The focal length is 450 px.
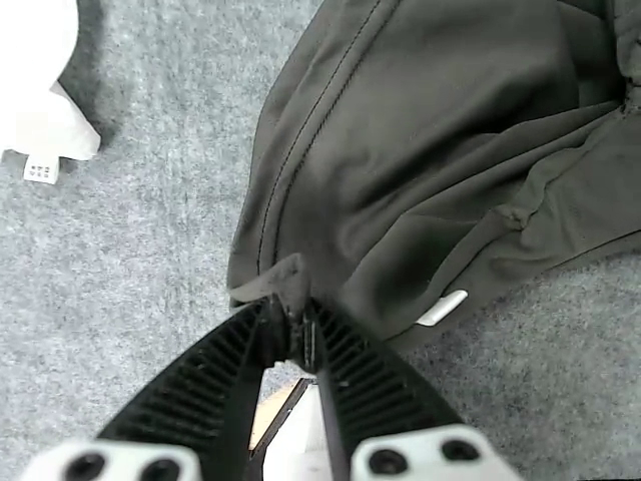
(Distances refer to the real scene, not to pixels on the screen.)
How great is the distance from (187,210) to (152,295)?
48 mm

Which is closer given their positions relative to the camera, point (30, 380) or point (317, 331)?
point (317, 331)

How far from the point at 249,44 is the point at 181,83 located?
35 millimetres

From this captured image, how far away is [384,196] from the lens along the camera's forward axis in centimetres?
19.2

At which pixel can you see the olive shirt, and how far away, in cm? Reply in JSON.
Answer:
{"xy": [421, 150], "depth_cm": 18.5}

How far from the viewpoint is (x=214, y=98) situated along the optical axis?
206 mm

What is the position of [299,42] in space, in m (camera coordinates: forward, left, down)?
(0.196, 0.004, -0.083)

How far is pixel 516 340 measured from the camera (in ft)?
0.726

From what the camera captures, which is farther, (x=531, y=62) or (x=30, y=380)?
(x=30, y=380)

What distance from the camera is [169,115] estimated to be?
209 mm

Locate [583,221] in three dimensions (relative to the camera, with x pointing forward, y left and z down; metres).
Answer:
(0.185, -0.111, -0.005)

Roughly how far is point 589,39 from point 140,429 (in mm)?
210

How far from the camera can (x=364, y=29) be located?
0.185 metres

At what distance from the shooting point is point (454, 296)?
187 millimetres

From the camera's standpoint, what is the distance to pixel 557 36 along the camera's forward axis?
0.183 meters

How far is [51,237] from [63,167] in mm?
36

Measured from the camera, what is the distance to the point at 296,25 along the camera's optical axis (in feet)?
0.645

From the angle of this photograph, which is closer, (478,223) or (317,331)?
(317,331)
